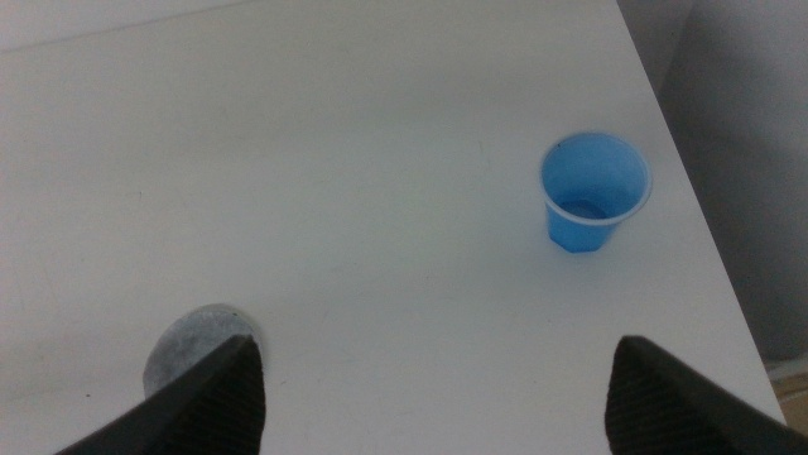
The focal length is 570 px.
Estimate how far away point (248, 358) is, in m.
0.108
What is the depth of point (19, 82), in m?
0.600
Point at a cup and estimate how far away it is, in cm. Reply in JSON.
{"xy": [594, 190], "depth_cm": 42.6}
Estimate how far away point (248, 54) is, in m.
0.570
